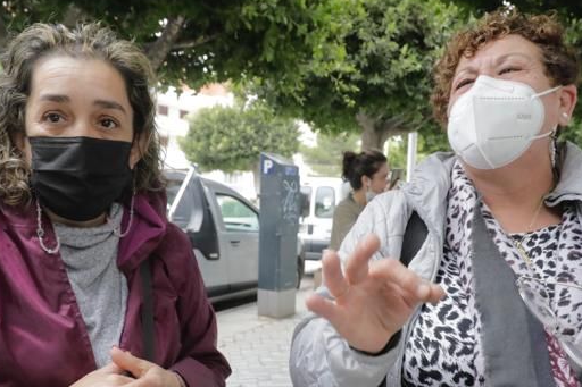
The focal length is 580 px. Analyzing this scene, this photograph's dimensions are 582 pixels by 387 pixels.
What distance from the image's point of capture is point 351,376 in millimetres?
1148

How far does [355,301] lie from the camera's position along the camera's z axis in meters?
1.09

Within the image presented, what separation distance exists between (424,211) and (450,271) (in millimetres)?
159

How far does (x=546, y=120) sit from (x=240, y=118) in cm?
3138

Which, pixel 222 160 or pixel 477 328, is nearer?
pixel 477 328

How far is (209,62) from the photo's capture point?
6199mm

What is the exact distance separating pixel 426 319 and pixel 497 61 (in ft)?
2.33

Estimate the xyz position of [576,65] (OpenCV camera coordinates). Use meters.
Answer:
(0.79, -0.35, 1.66)

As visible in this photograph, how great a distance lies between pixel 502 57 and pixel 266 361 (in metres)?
5.10

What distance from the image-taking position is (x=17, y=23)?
493 cm

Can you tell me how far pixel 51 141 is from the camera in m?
1.39

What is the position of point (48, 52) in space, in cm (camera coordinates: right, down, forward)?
(-61, -35, 147)

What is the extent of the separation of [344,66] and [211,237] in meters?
4.29

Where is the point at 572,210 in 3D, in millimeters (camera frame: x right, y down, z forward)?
(679, 46, 1414)

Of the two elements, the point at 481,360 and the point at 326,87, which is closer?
the point at 481,360

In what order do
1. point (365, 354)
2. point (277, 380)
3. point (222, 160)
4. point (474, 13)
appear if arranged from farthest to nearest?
point (222, 160)
point (277, 380)
point (474, 13)
point (365, 354)

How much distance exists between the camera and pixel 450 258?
4.62 feet

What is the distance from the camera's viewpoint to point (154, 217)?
1.54 metres

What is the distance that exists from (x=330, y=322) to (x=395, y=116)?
39.1 feet

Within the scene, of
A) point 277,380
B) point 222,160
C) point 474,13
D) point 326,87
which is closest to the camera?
point 474,13

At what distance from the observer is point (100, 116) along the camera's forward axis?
1.46m

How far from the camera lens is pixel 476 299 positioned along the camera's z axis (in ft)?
4.20

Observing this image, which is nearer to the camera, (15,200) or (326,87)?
(15,200)
